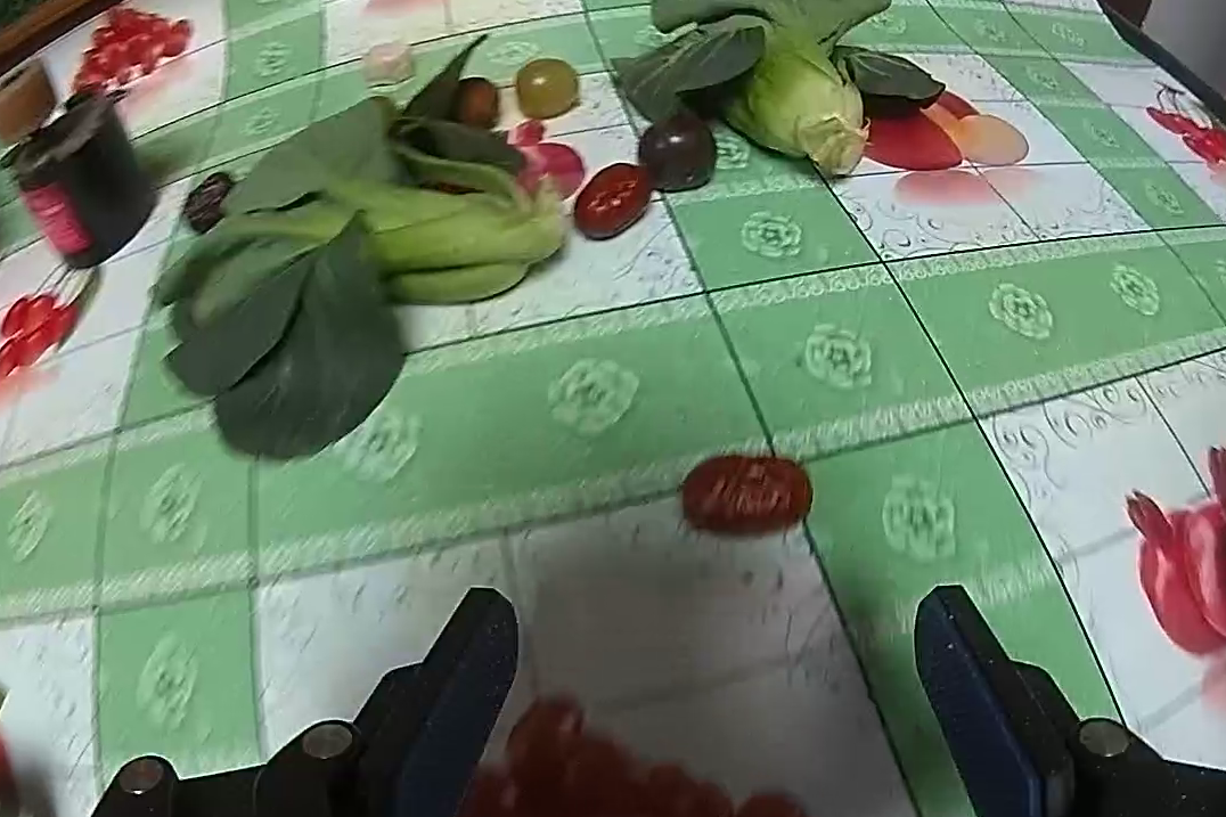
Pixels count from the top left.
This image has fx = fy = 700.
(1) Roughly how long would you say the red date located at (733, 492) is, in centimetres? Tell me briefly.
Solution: Around 3.1 cm long.
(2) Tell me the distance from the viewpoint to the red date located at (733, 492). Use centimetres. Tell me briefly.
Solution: Depth: 16.6 cm.
